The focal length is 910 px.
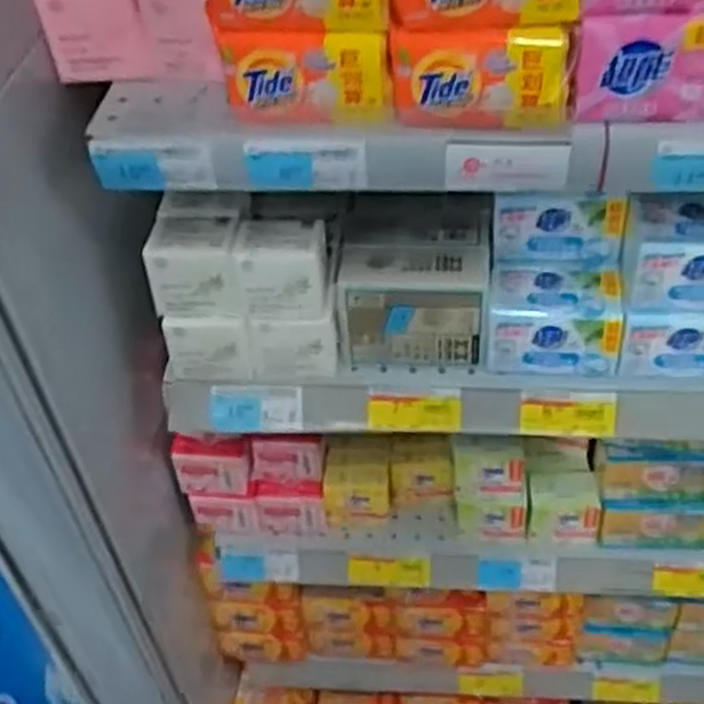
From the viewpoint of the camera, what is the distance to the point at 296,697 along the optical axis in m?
1.180

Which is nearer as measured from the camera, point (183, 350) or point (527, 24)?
point (527, 24)

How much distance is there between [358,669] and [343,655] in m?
0.034

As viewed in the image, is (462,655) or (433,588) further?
(462,655)

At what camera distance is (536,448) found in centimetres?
91.9

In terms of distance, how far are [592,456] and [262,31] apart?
1.834 feet

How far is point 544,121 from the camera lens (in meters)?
0.573

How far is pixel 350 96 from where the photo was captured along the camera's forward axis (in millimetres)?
579

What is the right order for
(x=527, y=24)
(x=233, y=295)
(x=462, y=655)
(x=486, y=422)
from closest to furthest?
1. (x=527, y=24)
2. (x=233, y=295)
3. (x=486, y=422)
4. (x=462, y=655)

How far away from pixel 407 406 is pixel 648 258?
0.772ft

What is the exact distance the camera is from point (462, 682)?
112.4cm

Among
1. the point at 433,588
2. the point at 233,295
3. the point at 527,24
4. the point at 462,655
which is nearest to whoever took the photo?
the point at 527,24

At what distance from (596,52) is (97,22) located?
0.336 metres

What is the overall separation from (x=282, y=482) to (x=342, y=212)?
0.288 m

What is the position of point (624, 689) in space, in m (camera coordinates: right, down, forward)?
(0.337, 0.418, 1.113)

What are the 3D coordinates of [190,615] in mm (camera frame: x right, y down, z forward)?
(-174, 284, 994)

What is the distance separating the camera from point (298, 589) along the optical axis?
3.382ft

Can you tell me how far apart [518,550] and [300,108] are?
1.776 feet

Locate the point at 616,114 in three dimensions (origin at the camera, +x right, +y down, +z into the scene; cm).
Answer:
(17.0, -15.2, 57.4)

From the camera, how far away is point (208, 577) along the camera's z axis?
3.306 ft

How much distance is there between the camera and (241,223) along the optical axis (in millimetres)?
729

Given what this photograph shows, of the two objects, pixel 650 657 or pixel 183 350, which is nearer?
pixel 183 350

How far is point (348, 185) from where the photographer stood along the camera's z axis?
2.002ft
